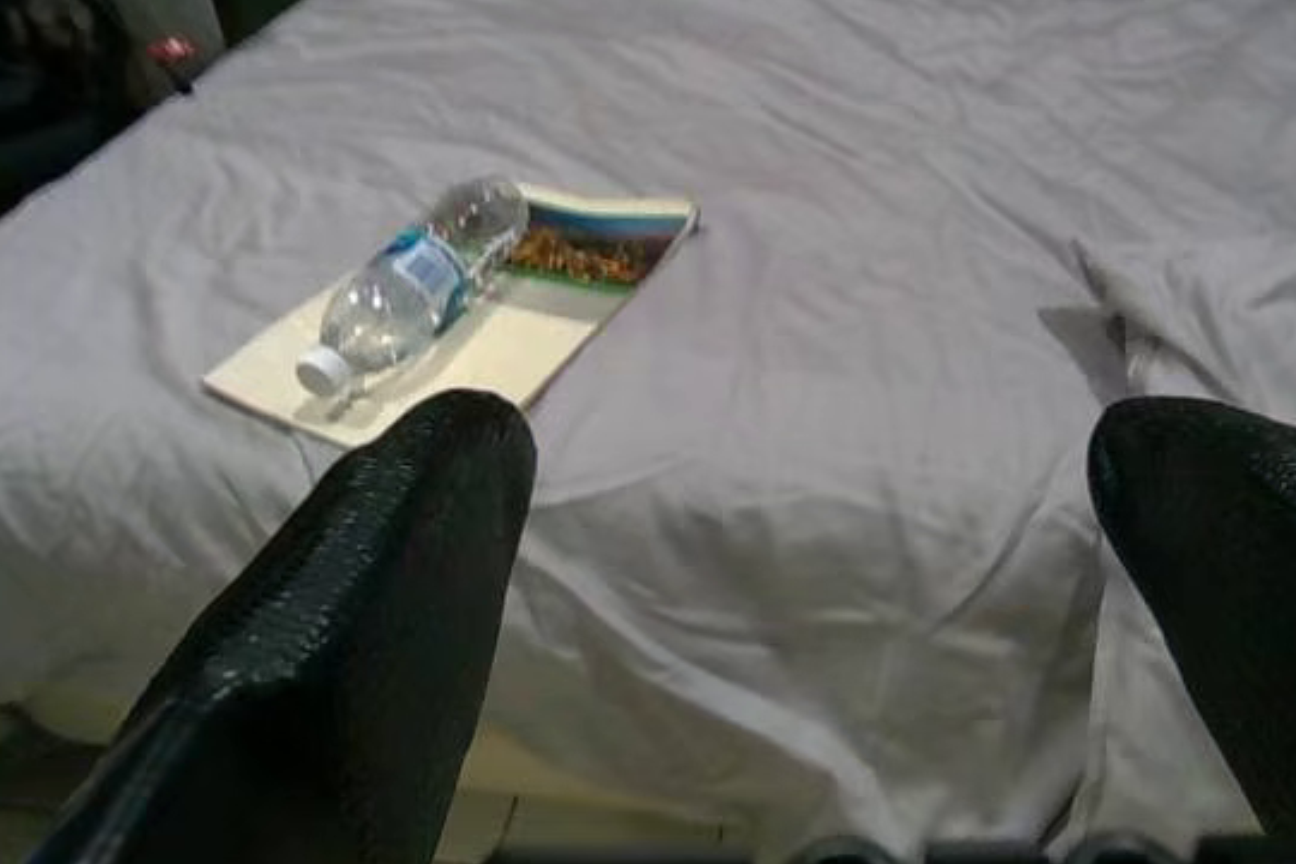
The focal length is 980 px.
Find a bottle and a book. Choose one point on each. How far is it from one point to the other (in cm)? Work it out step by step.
Bottle: at (411, 291), depth: about 57.2 cm
Book: at (586, 253), depth: about 65.9 cm
Gap in the image plane: about 9.3 cm
Depth gap = 65.9 - 57.2 = 8.7 cm
Distance = sqrt(gap in the image plane^2 + depth gap^2) = sqrt(9.3^2 + 8.7^2) = 12.7 cm
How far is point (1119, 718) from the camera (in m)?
0.429
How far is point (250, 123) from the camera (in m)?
0.865
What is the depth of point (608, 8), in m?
1.024
